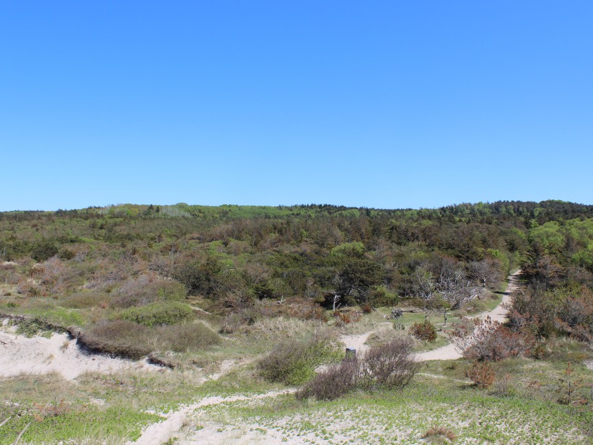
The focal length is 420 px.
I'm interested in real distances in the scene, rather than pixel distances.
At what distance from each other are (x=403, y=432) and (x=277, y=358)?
25.3 ft

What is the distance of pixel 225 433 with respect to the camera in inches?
411

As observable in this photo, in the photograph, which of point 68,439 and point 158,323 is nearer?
point 68,439

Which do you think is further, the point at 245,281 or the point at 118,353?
the point at 245,281

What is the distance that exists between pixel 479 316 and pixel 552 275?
14.3 metres

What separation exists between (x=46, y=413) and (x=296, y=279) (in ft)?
78.8

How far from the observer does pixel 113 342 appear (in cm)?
1927

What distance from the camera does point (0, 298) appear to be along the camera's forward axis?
2740 cm

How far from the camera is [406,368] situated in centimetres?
1437

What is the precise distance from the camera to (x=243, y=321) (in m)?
25.4

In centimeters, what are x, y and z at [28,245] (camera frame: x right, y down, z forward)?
(-2813, 247, 4461)

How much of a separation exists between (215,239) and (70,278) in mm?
27473

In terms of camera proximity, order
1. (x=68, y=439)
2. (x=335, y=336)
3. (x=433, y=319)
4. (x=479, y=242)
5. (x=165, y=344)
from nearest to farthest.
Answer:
(x=68, y=439) < (x=165, y=344) < (x=335, y=336) < (x=433, y=319) < (x=479, y=242)

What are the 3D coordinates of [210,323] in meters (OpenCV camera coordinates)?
(-5.15, 6.03, 25.42)

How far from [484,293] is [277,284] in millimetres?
18753

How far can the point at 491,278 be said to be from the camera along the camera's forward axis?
40405 mm

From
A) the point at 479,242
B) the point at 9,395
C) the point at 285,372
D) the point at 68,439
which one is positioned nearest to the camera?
the point at 68,439

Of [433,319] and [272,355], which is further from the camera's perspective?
[433,319]

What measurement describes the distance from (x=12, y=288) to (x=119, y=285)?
26.8 ft

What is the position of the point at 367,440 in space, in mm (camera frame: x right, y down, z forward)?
(1591, 4873, 9517)

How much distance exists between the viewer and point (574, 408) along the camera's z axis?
434 inches

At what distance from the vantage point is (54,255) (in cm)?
4264

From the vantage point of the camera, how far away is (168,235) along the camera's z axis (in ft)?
208
